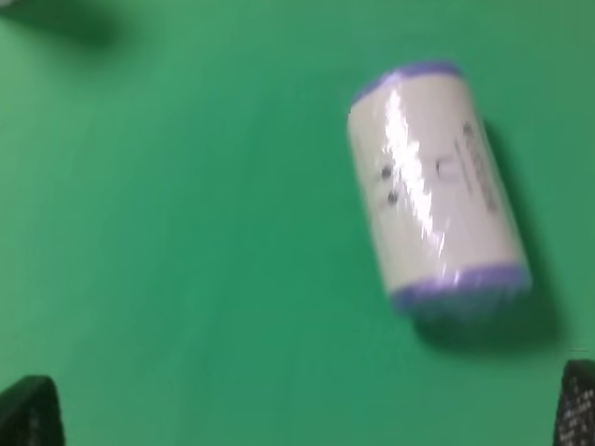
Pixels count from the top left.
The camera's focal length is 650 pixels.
If you measured straight from the point at <384, 109> to the point at <120, 185> with a ruler, what would you get?
Answer: 6.2 inches
What depth does the camera see the point at <346, 167> at?
Answer: 14.0 inches
In terms of depth, which comes first from the camera: the point at <384, 109> or the point at <201, 13>?
Answer: The point at <384, 109>
Can you tell how far the point at <440, 140> is from the camera?
Answer: 11.5 inches
